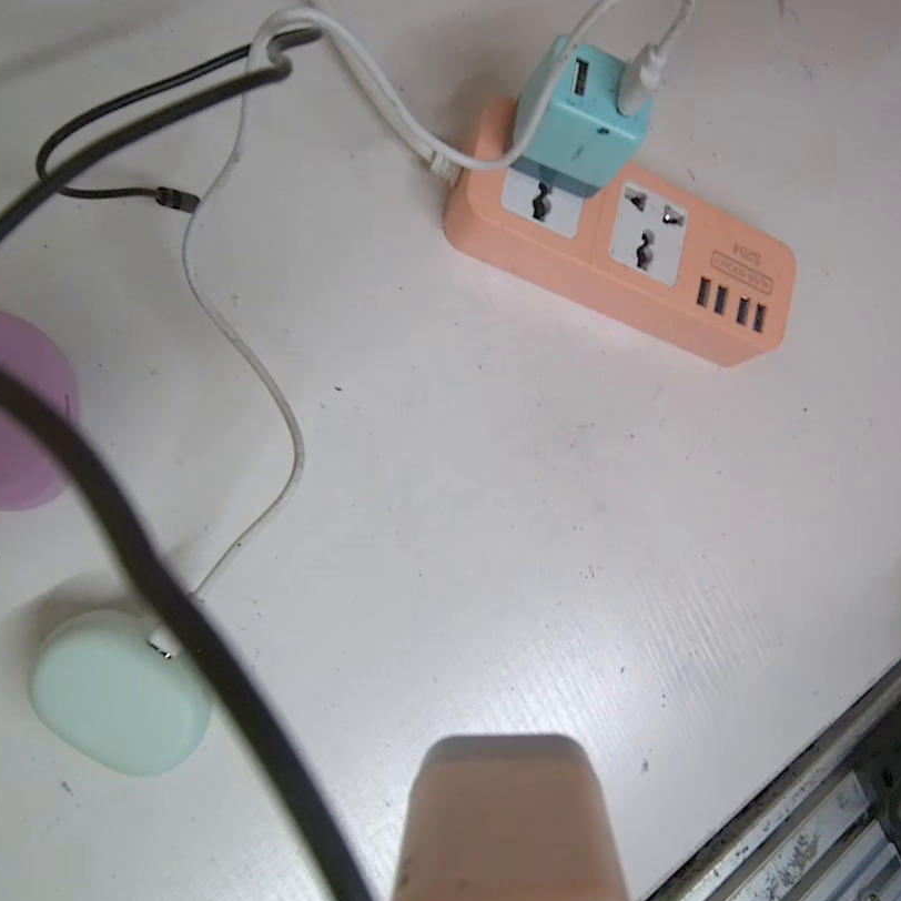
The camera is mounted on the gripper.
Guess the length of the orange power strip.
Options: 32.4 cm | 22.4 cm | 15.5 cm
15.5 cm
